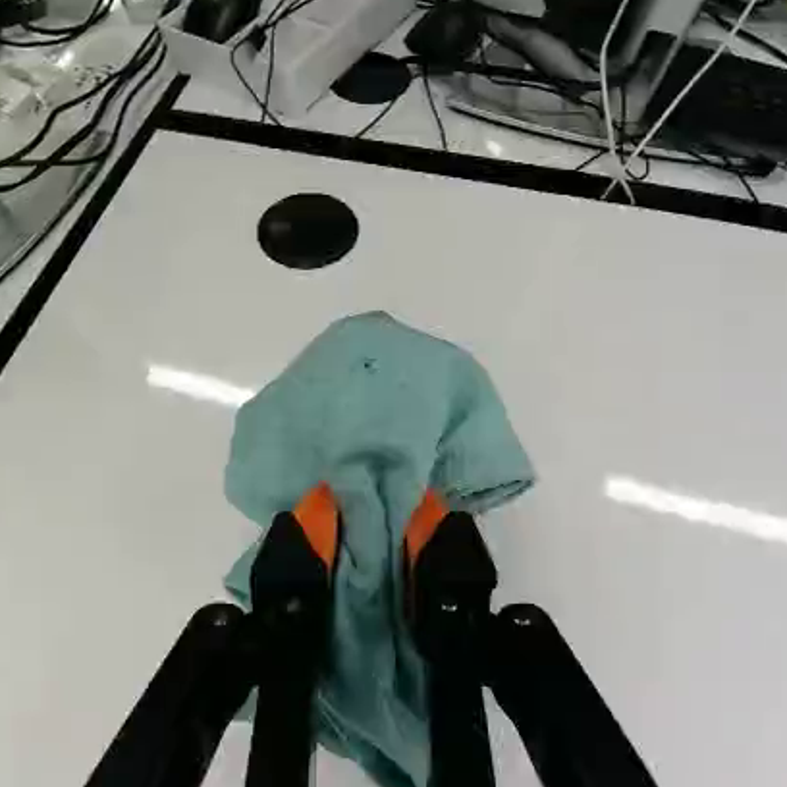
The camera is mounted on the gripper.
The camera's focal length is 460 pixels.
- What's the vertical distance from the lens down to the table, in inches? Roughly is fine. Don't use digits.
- Twelve inches.
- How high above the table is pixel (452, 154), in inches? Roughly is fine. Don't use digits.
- Zero inches.
